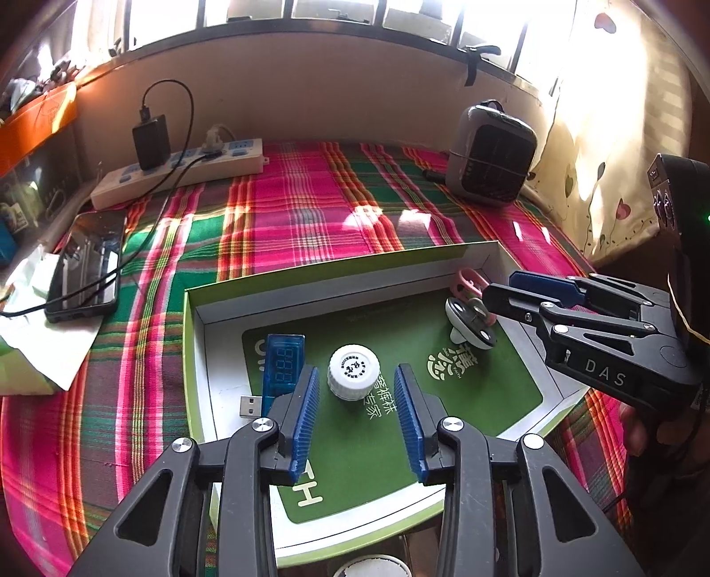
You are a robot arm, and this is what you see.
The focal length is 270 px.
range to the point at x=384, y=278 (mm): 192
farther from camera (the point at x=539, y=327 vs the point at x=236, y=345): point at x=236, y=345
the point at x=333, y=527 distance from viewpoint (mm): 101
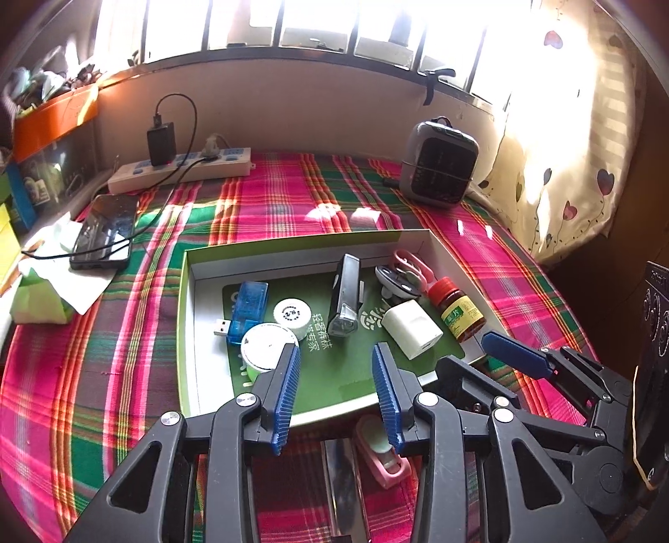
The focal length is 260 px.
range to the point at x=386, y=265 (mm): 266
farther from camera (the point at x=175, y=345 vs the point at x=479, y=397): point at x=175, y=345
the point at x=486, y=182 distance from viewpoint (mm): 529
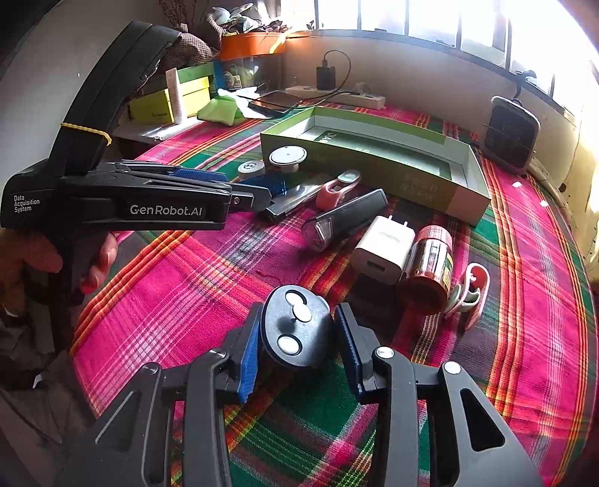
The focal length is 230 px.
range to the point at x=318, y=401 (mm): 96
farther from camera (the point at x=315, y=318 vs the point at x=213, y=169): point at x=213, y=169
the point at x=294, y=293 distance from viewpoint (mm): 119
